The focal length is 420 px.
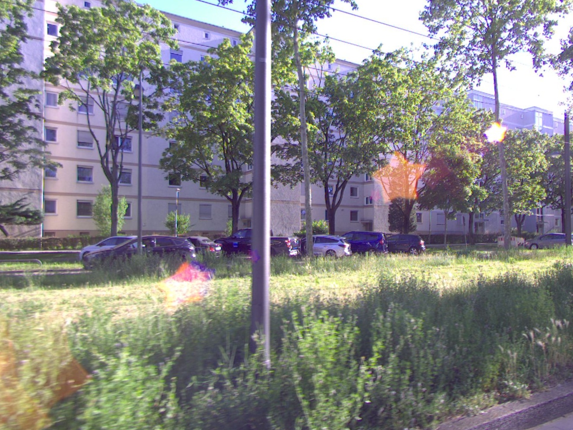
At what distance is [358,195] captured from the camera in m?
50.2

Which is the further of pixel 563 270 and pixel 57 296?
pixel 57 296

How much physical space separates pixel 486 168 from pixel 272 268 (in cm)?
3196

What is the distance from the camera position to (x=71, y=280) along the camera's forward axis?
35.7 ft

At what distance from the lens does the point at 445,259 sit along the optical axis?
1615 centimetres

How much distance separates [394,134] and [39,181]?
2661cm

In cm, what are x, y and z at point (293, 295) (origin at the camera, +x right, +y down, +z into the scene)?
(10, 105, 578)

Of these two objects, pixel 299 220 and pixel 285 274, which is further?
pixel 299 220

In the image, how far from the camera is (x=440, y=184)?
3117 centimetres

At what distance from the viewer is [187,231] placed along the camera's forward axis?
132 ft

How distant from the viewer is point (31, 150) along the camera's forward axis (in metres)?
33.3

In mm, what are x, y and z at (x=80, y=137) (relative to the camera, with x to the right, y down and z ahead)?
(-16985, -6159, 36467)

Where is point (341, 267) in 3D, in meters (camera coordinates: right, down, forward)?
(1.84, 1.67, 14.05)

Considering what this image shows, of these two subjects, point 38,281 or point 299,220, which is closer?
point 38,281

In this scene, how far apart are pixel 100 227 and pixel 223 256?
2331cm

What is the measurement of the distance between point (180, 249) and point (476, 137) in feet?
113

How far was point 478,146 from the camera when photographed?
1519 inches

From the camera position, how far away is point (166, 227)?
39432 millimetres

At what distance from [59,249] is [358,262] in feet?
68.1

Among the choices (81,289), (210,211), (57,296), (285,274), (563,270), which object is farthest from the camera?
(210,211)

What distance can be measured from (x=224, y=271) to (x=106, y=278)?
3.12 m

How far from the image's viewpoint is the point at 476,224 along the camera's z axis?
58.4 meters

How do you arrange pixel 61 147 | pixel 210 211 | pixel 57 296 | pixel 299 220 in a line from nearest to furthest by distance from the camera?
pixel 57 296 → pixel 61 147 → pixel 210 211 → pixel 299 220
